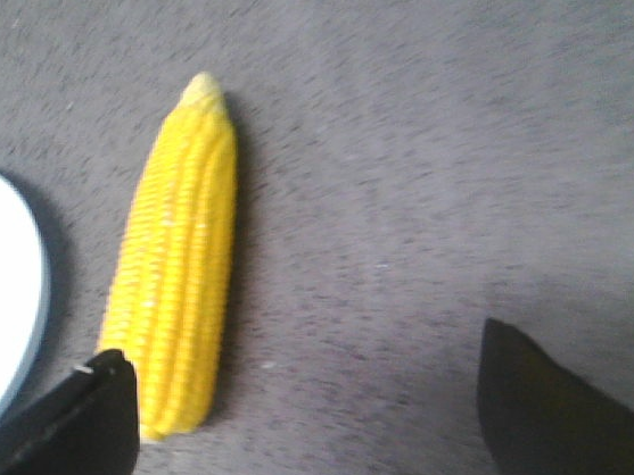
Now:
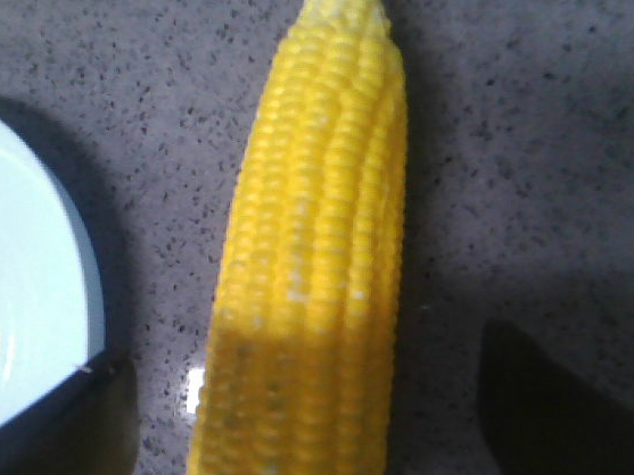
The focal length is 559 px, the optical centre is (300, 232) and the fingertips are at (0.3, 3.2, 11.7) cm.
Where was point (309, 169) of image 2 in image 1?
[176, 167]
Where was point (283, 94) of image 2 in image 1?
[164, 137]
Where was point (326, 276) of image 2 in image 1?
[183, 214]
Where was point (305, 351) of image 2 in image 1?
[170, 248]
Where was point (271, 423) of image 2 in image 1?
[151, 280]
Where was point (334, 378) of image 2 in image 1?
[186, 262]
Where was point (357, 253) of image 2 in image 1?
[201, 206]
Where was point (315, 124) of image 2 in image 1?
[180, 148]
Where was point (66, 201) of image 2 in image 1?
[31, 215]
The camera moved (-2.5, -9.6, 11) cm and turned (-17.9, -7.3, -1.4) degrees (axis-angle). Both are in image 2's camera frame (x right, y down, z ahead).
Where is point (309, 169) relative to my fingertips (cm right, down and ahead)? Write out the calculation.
Same point in image 1: (176, 167)
Lens distortion: small
Corrected for the turn = (176, 167) rotated by (17.9, 7.3, 1.4) degrees = (246, -22)
Parallax in y = -22 - 169 = -191 px
Pixels from centre = -22 - 232 = -254 px
Depth = (focal length × move down - pixels from centre × move ahead) / parallax = (559 × (-9.6) - (-254) × 11) / (-191) = (-5366.4 - (-2794)) / (-191) = -2572.4 / (-191) = 13.5 cm
Right of the camera = (x - centre x) × depth / focal length = (309 - 300) × 13.5 / 559 = 0.2 cm
Down from the camera = (y - centre y) × depth / focal length = (169 - 232) × 13.5 / 559 = -1.5 cm
Offset = (right, down, depth) - fingertips = (0.2, -1.5, 13.5) - (0.3, 3.2, 11.7) = (-0.1, -4.7, 1.8) cm
If I closed now, would that point be between the fingertips? no
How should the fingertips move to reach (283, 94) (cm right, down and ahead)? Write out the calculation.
Same point in image 1: (164, 137)
Lens distortion: small
Corrected for the turn = (164, 137) rotated by (17.9, 7.3, 1.4) degrees = (232, -58)
Parallax in y = -58 - 94 = -152 px
Pixels from centre = -58 - 232 = -290 px
Depth = (focal length × move down - pixels from centre × move ahead) / parallax = (559 × (-9.6) - (-290) × 11) / (-152) = (-5366.4 - (-3190)) / (-152) = -2176.4 / (-152) = 14.3 cm
Right of the camera = (x - centre x) × depth / focal length = (283 - 300) × 14.3 / 559 = -0.4 cm
Down from the camera = (y - centre y) × depth / focal length = (94 - 232) × 14.3 / 559 = -3.5 cm
Offset = (right, down, depth) - fingertips = (-0.4, -3.5, 14.3) - (0.3, 3.2, 11.7) = (-0.7, -6.7, 2.6) cm
If I closed now, would that point be between the fingertips? no
